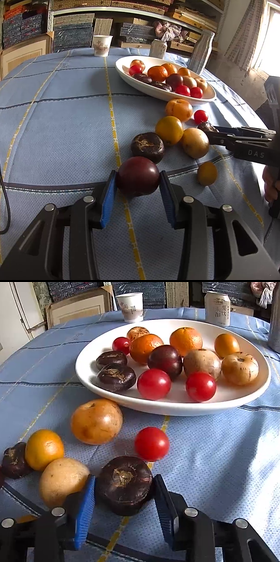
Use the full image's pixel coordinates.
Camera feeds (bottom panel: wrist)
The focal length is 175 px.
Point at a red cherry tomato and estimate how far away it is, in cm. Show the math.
Pixel: (151, 444)
Opposite edges: (151, 426), (151, 462)
Size in pixels = 462 - 426 = 36 px
Real size: about 2.7 cm
Distance from the camera = focal length * real size / size in pixels = 175 * 2.7 / 36 = 13.1 cm
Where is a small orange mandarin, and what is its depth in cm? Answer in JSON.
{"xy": [43, 449], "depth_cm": 13.4}
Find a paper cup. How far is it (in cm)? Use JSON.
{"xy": [129, 306], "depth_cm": 36.4}
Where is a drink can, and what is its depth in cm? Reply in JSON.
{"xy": [217, 307], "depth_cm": 28.0}
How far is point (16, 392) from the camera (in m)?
0.274
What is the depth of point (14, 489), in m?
0.148
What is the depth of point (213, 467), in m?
0.128
